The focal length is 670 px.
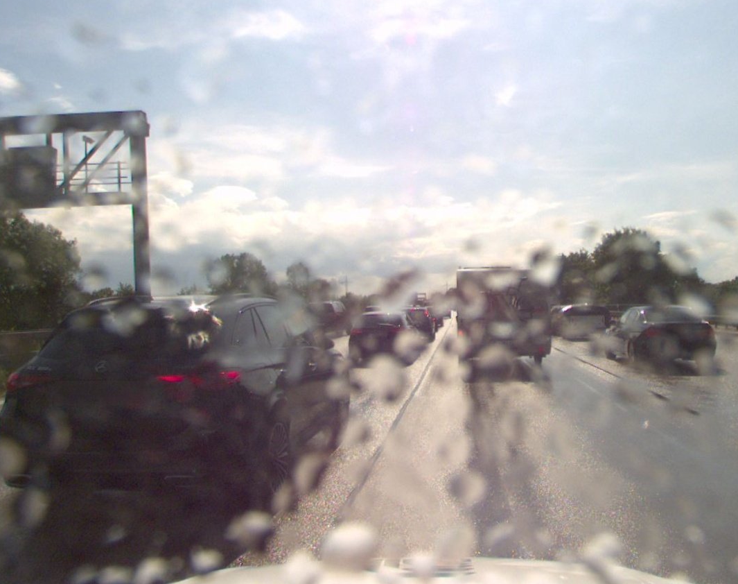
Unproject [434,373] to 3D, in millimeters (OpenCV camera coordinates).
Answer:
(1541, 1826, 15086)

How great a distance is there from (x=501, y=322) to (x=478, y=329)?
2.14 ft

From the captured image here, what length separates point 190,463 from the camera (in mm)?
4041

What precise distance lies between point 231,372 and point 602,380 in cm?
994

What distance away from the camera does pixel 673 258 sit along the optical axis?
66.1 metres

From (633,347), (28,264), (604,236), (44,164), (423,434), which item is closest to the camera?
(423,434)

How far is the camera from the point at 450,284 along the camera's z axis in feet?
50.6

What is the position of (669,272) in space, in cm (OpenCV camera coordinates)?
(2966, -188, 6424)

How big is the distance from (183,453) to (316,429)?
265 centimetres

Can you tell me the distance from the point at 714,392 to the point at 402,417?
5.28 metres

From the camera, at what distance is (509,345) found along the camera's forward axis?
15063mm

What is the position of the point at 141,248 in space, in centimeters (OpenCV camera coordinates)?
(-724, -136, 2217)

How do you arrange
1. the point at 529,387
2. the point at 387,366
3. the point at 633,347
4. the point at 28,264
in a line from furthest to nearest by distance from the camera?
the point at 28,264 > the point at 387,366 > the point at 633,347 > the point at 529,387

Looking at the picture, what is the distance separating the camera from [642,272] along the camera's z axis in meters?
64.5

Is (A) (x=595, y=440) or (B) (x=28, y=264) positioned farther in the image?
(B) (x=28, y=264)

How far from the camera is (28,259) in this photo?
49657 millimetres

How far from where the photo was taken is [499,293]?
14.8m

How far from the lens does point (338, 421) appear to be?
301 inches

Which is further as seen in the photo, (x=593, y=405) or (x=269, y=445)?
(x=593, y=405)

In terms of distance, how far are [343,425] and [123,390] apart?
388 cm

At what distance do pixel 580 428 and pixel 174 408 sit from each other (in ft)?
17.3

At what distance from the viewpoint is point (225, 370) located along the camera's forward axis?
14.9 feet

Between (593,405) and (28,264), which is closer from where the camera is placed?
(593,405)
